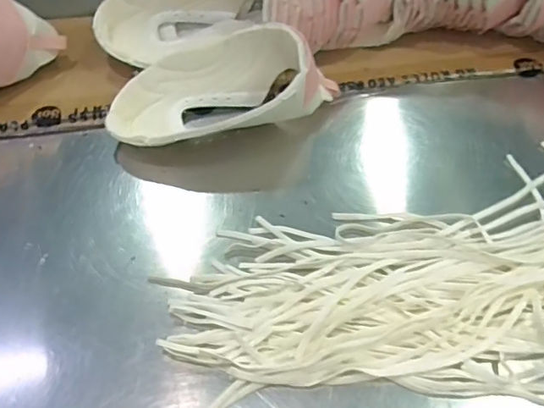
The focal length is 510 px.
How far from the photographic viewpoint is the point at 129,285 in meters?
0.469

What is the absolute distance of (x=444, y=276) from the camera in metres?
0.456

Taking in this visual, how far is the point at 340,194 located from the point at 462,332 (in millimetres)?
180

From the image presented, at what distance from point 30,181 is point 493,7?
22.58 inches

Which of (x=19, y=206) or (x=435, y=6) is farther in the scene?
(x=435, y=6)

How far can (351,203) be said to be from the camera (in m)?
0.529

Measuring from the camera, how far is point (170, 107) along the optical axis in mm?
598

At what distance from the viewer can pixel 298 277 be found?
0.457 meters

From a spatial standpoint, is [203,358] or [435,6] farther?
[435,6]

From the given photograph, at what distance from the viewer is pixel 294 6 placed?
598 millimetres

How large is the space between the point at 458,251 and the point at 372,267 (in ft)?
0.259

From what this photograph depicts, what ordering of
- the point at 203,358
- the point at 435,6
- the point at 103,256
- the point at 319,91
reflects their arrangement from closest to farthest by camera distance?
the point at 203,358 → the point at 103,256 → the point at 319,91 → the point at 435,6

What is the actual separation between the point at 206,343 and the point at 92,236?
0.553 feet

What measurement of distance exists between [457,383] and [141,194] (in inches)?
13.36

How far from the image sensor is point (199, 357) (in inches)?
16.49

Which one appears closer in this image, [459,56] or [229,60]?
[229,60]

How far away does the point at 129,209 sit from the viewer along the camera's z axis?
0.521m

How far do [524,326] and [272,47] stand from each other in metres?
0.385

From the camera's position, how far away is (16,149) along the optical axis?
1.887ft

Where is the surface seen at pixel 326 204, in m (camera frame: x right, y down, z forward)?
(0.054, 0.000, 0.519)

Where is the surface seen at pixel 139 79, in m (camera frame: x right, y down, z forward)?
(-0.154, -0.144, 0.588)

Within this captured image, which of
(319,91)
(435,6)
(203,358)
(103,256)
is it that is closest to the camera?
(203,358)

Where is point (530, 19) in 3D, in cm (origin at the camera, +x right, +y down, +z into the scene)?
(31.0, -22.1, 63.7)
